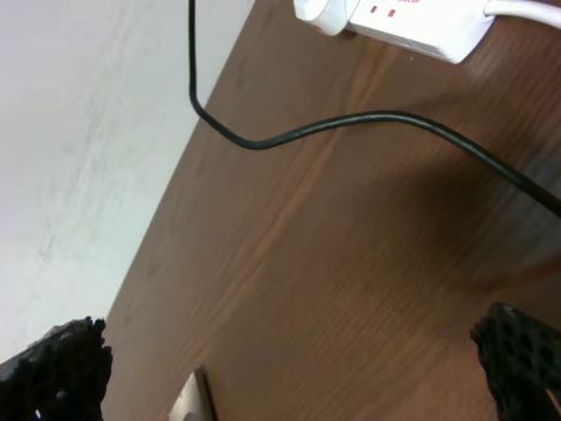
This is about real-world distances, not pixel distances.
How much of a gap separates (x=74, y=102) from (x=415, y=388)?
0.556 meters

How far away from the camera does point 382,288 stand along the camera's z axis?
0.234m

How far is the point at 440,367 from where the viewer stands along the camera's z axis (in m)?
0.193

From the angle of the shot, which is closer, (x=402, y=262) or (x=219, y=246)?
(x=402, y=262)

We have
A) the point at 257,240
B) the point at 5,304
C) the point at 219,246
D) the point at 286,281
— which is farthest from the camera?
the point at 5,304

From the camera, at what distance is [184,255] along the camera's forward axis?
503mm

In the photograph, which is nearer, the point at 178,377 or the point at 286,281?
the point at 286,281

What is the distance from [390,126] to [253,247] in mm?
176

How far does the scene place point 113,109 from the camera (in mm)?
558

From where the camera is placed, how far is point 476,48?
22.3 cm

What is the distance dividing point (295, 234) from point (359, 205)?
0.072m

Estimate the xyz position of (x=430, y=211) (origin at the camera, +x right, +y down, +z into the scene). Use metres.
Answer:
(0.088, 0.000, 0.221)

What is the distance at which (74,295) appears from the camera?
27.92 inches

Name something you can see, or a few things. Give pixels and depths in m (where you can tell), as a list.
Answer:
- socket [413, 23]: 0.234 m
- cable [379, 117]

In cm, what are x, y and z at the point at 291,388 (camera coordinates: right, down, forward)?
(0.8, 13.0, 27.6)

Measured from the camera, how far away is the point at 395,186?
24.7 centimetres

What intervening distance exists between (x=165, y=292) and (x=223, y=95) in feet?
0.945

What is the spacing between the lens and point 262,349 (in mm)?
317
